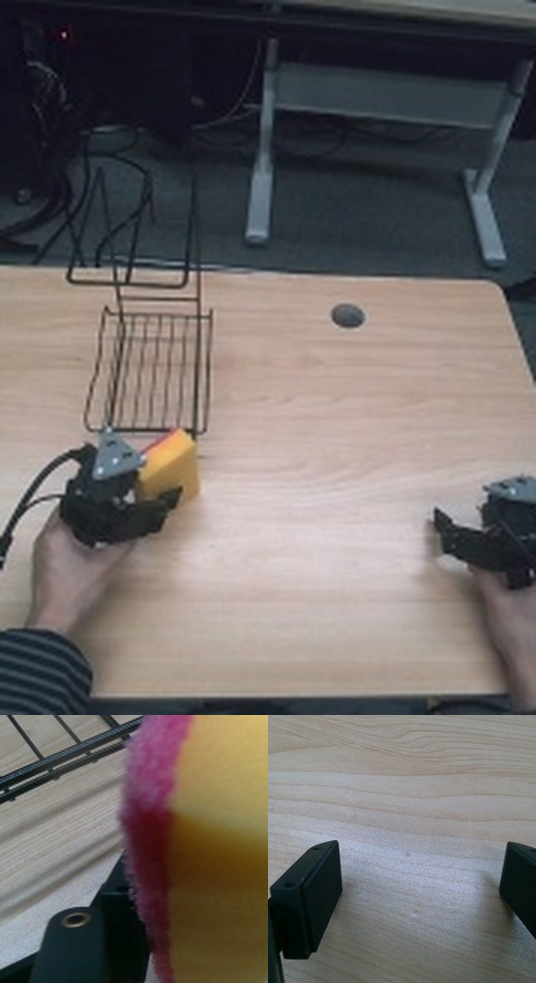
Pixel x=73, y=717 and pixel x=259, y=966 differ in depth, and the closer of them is pixel x=259, y=966.
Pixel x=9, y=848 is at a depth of six inches.
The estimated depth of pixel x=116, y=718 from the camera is eight inches.
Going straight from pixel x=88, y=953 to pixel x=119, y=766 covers five inches.
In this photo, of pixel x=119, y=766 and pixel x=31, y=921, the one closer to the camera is pixel x=31, y=921.
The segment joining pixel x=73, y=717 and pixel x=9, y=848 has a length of four inches.
